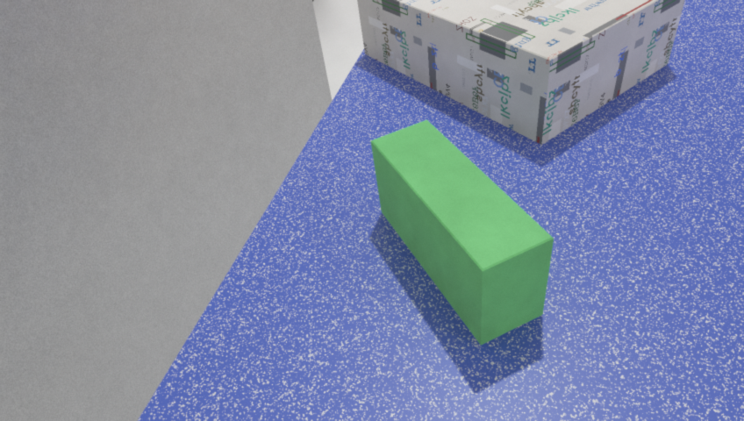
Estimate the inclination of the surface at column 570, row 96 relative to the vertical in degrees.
0
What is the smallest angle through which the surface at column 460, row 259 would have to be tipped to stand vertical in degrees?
0
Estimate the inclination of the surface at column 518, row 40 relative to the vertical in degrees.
89
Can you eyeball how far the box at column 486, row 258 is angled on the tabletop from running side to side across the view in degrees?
65
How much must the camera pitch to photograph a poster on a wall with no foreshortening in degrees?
42
